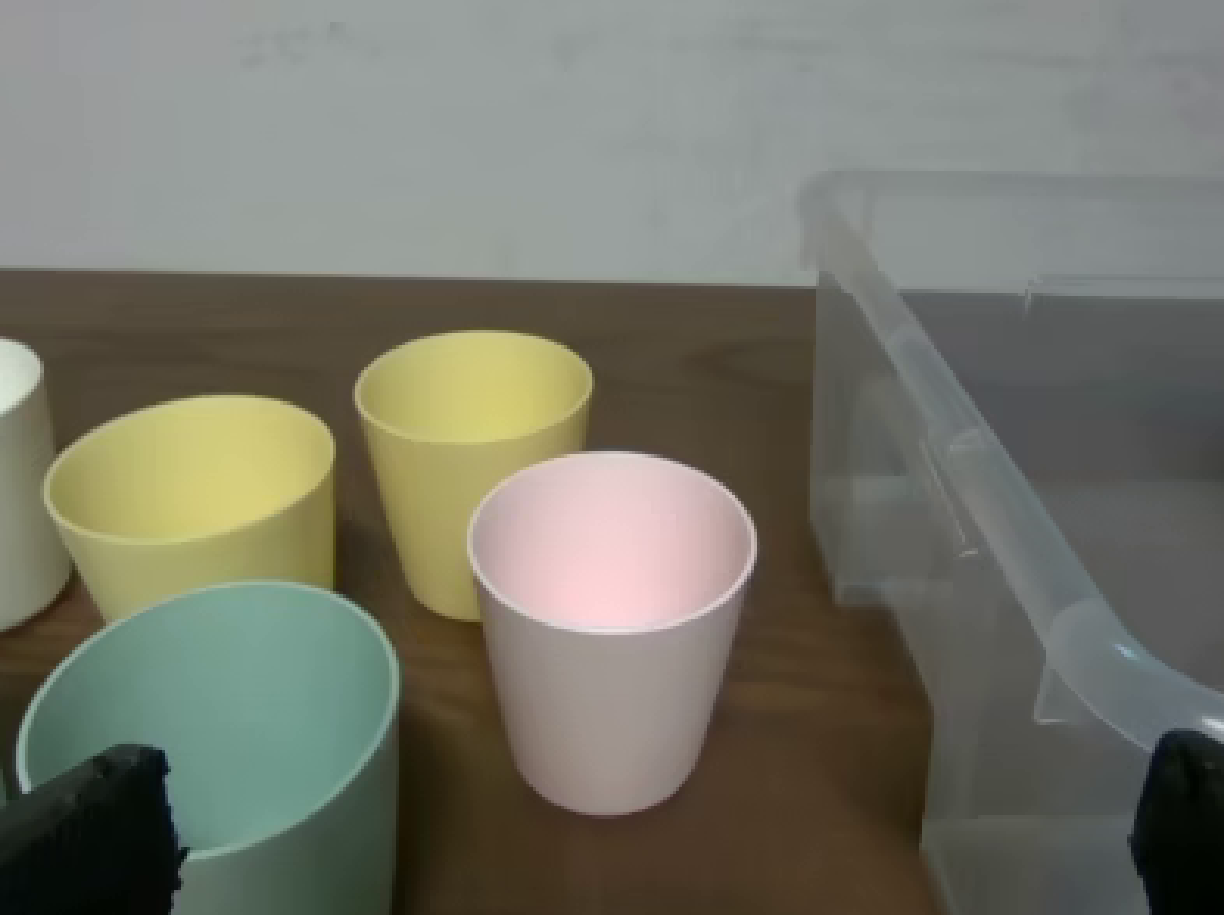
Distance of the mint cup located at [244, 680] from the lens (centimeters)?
25
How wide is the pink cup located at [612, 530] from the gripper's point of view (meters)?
0.07
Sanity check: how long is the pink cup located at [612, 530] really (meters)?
0.10
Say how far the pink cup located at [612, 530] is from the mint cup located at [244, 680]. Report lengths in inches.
4
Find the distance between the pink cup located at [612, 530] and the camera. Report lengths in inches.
12
